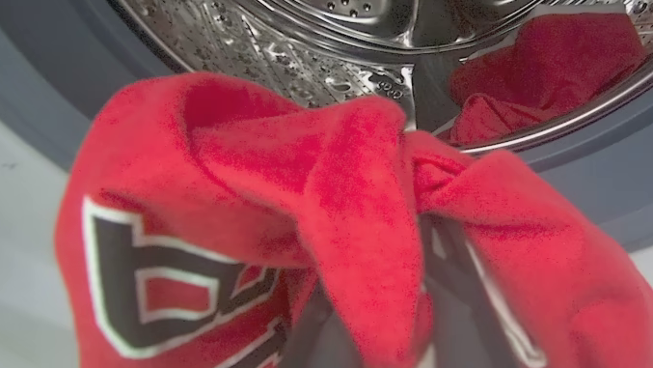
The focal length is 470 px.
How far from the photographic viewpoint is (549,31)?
36.2 centimetres

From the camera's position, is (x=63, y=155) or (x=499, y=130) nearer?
(x=63, y=155)

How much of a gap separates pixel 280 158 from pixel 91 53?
155 millimetres

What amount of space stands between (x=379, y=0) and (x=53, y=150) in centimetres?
42.7

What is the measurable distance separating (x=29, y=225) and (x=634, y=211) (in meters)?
0.28

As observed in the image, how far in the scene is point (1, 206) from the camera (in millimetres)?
238

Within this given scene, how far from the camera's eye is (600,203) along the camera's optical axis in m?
0.21

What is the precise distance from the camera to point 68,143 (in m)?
0.20

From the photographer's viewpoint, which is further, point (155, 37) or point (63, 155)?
point (155, 37)

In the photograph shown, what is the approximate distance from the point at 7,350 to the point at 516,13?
554 millimetres

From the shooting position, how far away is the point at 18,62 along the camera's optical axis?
7.08 inches

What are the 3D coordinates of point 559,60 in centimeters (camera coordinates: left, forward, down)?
(-18.6, 35.2, -9.9)

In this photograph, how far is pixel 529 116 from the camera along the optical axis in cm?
32.9

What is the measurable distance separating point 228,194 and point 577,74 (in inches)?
13.32

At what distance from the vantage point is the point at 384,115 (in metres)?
0.09

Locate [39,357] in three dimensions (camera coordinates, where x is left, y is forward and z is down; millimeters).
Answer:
(170, 313, 104)

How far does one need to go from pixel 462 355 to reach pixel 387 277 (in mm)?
17

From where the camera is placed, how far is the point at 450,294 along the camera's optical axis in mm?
76

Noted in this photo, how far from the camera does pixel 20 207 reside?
0.778 ft

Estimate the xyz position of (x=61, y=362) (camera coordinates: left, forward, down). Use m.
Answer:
(0.160, 0.317, 0.109)
